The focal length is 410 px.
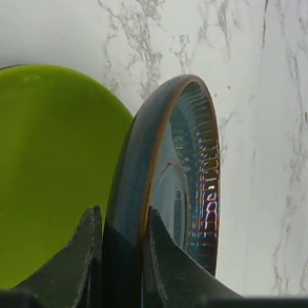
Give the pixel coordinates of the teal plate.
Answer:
(183, 156)

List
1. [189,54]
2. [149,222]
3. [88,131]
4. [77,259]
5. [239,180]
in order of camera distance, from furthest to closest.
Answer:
[239,180] → [189,54] → [88,131] → [149,222] → [77,259]

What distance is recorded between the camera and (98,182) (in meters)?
0.237

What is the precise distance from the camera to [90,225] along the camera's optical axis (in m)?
0.123

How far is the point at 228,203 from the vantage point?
37.0 cm

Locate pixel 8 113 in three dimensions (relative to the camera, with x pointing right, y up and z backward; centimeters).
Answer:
(-7.0, 2.0, -19.5)

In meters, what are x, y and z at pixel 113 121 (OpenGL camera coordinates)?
(-0.024, 0.018, -0.236)

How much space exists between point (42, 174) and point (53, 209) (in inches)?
0.82

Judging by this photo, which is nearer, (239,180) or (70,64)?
(70,64)

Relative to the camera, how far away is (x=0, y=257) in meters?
0.195

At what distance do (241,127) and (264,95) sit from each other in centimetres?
5.7

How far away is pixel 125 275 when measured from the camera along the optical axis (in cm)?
11.0

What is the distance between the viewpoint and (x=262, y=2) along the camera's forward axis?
0.424 m

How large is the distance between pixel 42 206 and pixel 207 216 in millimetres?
92

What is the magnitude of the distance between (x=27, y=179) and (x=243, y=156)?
0.772 feet

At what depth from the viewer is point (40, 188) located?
8.38 inches

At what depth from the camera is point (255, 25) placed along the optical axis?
414 mm
